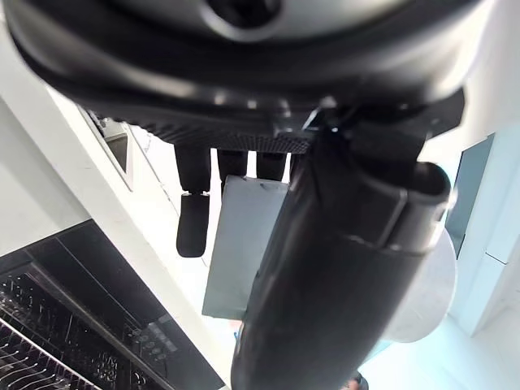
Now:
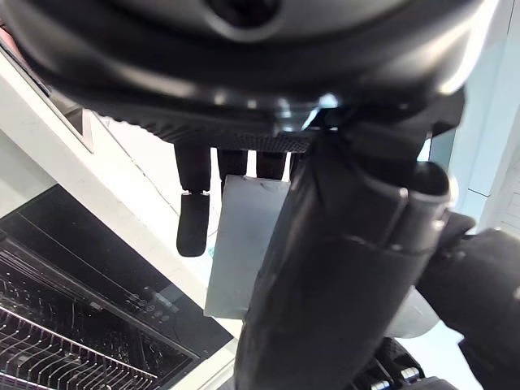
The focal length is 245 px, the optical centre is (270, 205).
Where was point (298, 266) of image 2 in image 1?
on the gripper
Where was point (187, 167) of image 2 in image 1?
on the gripper
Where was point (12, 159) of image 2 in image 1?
[57, 193]
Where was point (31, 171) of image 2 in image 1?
[71, 205]
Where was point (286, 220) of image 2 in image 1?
on the gripper
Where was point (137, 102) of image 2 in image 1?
on the gripper
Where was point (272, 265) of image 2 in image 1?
on the gripper
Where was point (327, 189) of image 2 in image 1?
on the gripper
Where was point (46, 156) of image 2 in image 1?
[90, 195]
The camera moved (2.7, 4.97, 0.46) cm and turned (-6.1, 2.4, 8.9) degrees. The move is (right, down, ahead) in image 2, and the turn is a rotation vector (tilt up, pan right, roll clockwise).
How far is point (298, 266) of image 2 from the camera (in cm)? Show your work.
Same point in image 1: it moves with the camera, so can't triangulate
Estimated depth ≈ 5.8 cm
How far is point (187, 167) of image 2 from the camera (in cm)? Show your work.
Same point in image 1: it moves with the camera, so can't triangulate
Estimated depth ≈ 12.0 cm
